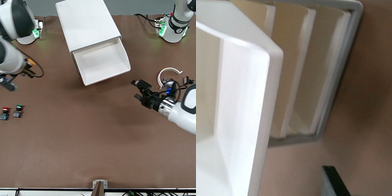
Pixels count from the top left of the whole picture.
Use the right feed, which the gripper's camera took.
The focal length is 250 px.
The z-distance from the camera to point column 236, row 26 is 22 cm.
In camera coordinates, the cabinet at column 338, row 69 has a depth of 46 cm.
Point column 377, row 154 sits 40 cm from the camera.
